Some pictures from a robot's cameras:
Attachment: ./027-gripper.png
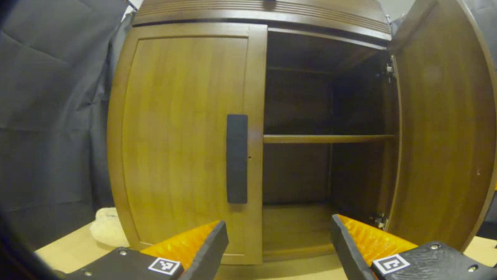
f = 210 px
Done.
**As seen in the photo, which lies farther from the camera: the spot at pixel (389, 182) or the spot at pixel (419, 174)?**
the spot at pixel (389, 182)

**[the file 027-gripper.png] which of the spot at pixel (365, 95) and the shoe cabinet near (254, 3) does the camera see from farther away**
the spot at pixel (365, 95)

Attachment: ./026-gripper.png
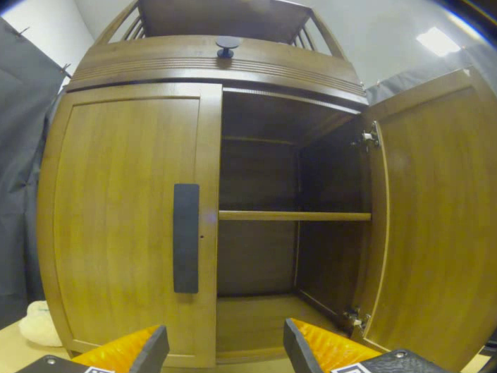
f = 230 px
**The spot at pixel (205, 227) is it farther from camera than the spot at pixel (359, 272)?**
nope

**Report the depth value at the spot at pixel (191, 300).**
about 237 millimeters

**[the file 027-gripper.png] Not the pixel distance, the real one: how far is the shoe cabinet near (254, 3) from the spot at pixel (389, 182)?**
about 453 millimeters

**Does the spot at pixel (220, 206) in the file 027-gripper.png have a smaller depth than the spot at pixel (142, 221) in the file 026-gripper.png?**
nope

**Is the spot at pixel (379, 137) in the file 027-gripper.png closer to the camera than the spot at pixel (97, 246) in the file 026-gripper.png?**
nope

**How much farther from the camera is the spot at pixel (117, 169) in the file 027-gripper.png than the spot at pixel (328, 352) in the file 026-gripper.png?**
192 millimeters

